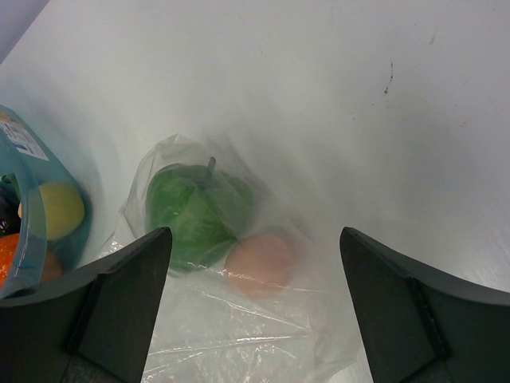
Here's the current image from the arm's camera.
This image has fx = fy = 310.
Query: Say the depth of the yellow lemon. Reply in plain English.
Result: It's about 33.5 cm away.
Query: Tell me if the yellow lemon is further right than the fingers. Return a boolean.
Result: False
